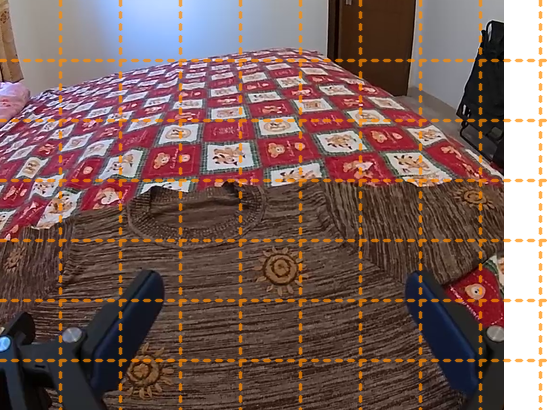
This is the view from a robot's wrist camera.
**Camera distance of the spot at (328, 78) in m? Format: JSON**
{"result_m": 0.791}

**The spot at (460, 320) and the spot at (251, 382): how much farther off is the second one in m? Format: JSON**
{"result_m": 0.130}

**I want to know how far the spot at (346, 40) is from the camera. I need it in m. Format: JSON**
{"result_m": 2.049}

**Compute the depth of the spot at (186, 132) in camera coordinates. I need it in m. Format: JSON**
{"result_m": 0.551}

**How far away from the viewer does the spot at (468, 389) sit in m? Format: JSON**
{"result_m": 0.049}

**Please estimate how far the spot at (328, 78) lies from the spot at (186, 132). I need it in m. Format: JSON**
{"result_m": 0.488}

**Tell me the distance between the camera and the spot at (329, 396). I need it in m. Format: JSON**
{"result_m": 0.178}

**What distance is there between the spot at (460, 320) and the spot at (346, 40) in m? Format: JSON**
{"result_m": 2.526}

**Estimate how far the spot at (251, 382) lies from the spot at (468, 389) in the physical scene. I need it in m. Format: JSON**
{"result_m": 0.181}

